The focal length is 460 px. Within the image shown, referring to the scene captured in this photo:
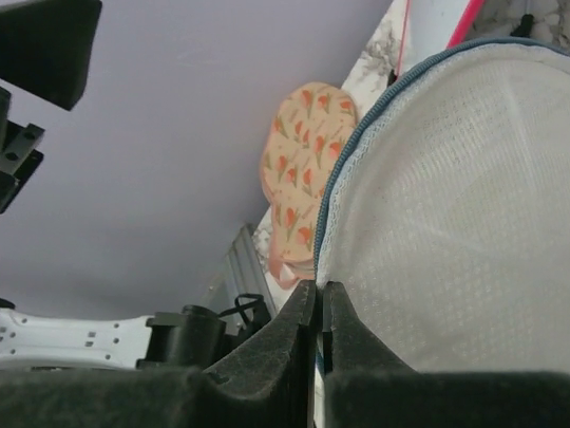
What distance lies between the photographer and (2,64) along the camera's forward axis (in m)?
0.269

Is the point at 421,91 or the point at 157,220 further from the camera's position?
the point at 157,220

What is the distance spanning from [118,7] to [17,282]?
0.449m

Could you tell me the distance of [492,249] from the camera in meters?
0.144

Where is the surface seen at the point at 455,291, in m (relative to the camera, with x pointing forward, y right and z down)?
(0.146, 0.057, 0.026)

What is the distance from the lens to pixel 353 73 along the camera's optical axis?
660 millimetres

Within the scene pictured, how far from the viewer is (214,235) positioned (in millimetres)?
804

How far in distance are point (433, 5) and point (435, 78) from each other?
265 mm

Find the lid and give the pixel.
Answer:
(504,207)

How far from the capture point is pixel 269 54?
67.7 cm

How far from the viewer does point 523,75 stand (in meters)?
0.138

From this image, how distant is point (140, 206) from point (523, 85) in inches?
26.68

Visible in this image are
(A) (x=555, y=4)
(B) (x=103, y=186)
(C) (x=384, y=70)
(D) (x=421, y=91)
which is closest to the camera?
(D) (x=421, y=91)

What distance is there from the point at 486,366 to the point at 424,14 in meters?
0.344

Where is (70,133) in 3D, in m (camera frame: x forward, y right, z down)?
(0.671, -0.292, -0.109)

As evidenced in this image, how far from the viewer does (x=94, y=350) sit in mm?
515

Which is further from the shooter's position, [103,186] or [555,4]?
[103,186]

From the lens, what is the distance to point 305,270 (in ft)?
1.760
